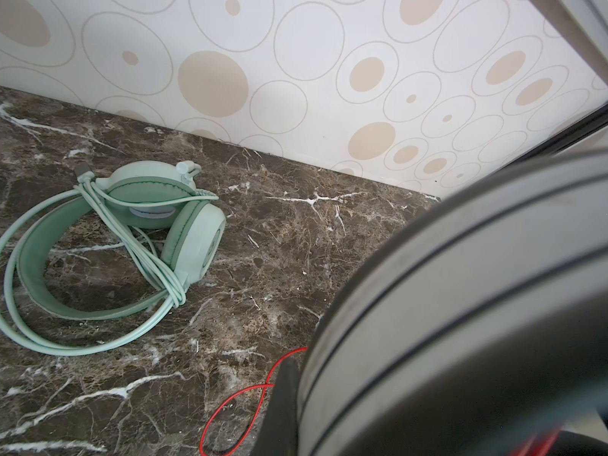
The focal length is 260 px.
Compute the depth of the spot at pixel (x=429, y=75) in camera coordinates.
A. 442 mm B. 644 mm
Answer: A. 442 mm
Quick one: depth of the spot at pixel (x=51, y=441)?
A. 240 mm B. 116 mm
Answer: A. 240 mm
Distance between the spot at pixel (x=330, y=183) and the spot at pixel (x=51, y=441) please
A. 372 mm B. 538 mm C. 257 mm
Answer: B. 538 mm
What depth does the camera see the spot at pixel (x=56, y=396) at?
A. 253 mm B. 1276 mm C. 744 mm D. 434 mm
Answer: A. 253 mm
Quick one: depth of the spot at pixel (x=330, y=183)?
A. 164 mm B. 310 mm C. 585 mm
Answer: C. 585 mm
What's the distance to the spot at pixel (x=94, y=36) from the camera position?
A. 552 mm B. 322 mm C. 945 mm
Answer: B. 322 mm
